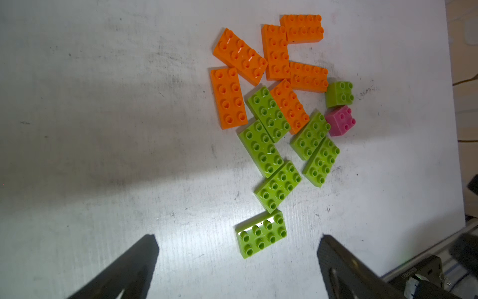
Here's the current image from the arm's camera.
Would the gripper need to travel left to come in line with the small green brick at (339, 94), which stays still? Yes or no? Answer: No
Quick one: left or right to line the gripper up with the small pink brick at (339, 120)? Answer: Right
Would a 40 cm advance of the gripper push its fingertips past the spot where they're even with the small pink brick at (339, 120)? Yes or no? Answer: Yes
